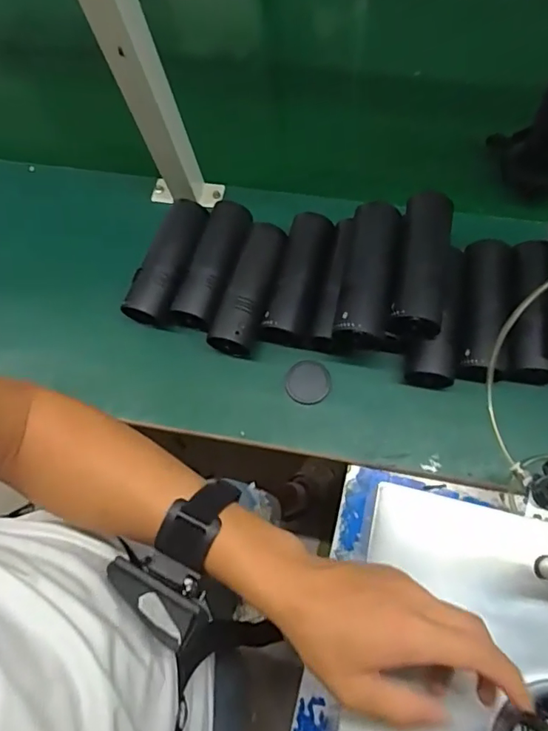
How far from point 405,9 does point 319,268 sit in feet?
2.55

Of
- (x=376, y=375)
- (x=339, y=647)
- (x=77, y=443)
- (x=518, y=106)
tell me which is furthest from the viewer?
(x=518, y=106)

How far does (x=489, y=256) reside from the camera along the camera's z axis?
1.888 ft

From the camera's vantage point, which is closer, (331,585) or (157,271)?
(331,585)

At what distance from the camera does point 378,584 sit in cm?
32.2

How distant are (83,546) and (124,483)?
0.234 ft

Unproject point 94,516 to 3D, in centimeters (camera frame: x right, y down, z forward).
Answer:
(-11.8, 9.8, 35.0)

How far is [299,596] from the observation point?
1.044 feet

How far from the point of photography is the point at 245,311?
0.57 meters

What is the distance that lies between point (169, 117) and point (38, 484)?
1.629 feet

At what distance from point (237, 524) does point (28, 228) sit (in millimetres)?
578

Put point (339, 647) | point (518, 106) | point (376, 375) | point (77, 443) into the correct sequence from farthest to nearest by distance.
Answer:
point (518, 106), point (376, 375), point (77, 443), point (339, 647)

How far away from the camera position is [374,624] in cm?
30.3

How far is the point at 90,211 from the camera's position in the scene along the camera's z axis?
27.86 inches

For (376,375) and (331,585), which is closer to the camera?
(331,585)

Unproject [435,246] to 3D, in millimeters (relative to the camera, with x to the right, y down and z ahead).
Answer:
(175, -130, 517)

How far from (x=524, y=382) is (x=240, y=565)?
39.9cm

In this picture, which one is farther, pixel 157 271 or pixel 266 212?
pixel 266 212

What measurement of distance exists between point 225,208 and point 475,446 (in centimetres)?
40.9

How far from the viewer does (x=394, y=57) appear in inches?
42.25

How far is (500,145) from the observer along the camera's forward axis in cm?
64.0

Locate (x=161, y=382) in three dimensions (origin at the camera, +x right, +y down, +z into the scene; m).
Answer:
(-0.139, 0.018, 0.635)

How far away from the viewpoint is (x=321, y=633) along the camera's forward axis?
1.005 feet
